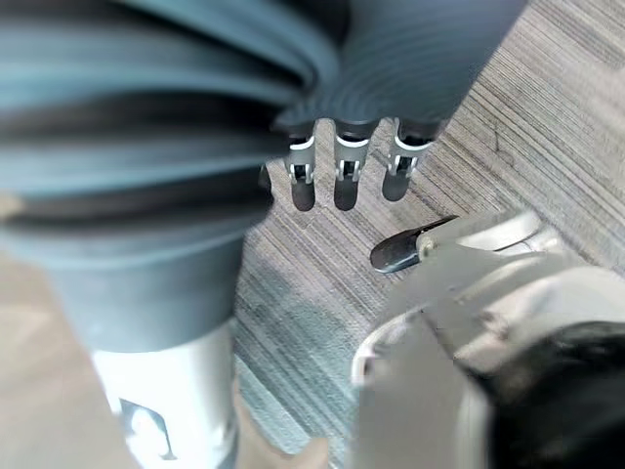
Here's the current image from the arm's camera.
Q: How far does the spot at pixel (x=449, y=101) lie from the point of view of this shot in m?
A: 0.082 m
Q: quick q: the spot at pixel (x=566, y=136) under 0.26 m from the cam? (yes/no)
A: no
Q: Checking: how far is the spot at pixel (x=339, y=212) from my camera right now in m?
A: 0.560 m
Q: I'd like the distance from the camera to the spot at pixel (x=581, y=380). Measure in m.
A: 0.094 m
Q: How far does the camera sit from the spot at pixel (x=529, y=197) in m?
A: 0.501 m
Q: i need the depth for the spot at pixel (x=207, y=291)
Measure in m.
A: 0.069 m
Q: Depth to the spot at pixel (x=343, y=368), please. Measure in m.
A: 0.553 m
